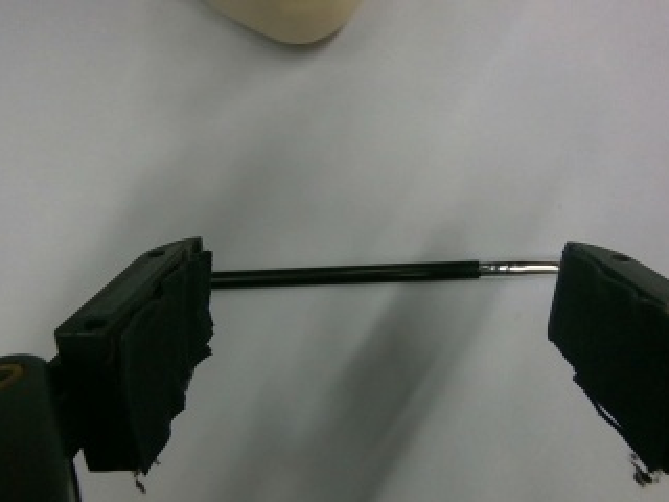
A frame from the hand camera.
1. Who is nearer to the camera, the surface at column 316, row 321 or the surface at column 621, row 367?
surface at column 621, row 367
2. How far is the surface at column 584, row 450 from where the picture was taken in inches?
5.5
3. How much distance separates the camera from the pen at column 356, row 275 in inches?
5.8
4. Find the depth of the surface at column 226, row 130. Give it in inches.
6.1
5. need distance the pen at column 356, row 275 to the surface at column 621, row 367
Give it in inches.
3.3
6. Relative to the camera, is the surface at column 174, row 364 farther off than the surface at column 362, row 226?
no
